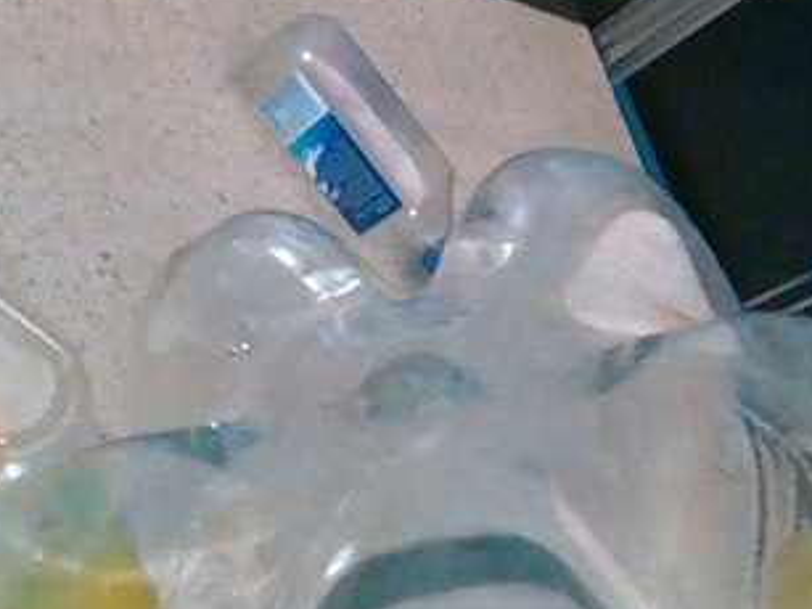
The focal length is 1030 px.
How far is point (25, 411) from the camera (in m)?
0.337
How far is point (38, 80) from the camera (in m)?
0.466
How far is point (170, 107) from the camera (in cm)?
51.5
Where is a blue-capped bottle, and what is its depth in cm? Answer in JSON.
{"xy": [371, 160], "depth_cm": 53.2}
